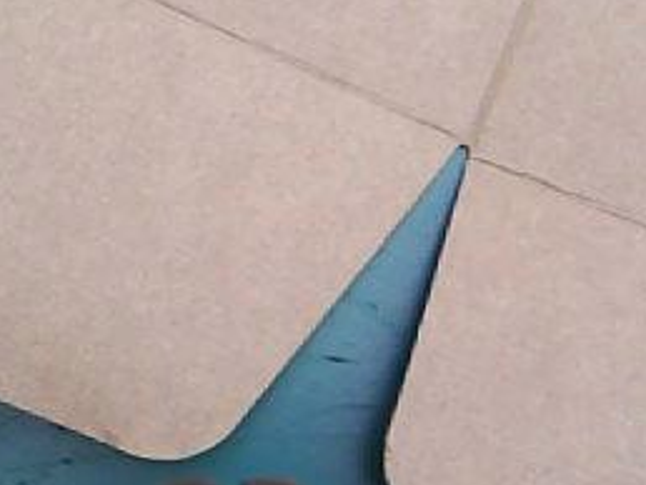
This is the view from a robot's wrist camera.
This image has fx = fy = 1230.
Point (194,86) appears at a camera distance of 284 millimetres.
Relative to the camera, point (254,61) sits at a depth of 287 millimetres.
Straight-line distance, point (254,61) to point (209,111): 16 millimetres.
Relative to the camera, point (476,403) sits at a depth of 288 millimetres.
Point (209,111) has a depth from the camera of 284 millimetres.
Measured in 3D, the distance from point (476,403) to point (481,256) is 34 millimetres.
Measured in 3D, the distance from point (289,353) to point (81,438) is 53 millimetres.
